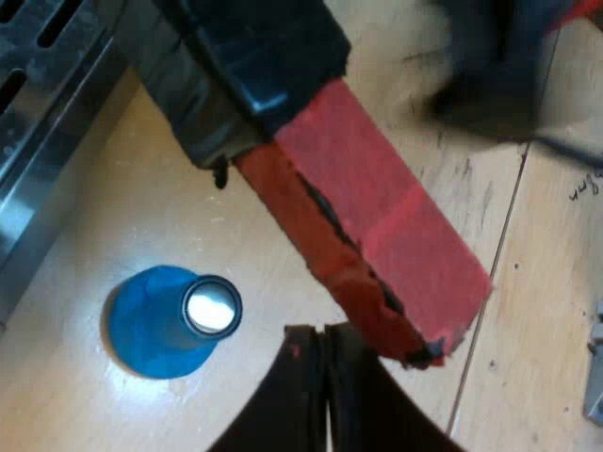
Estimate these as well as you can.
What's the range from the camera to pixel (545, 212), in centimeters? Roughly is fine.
41 cm.
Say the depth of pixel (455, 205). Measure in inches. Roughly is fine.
14 in.
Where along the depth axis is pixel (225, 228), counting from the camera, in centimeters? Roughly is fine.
29 cm.
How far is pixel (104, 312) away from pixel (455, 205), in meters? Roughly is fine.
0.22 m.
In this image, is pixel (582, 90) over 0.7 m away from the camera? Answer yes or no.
No.
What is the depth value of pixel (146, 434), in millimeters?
248 mm.
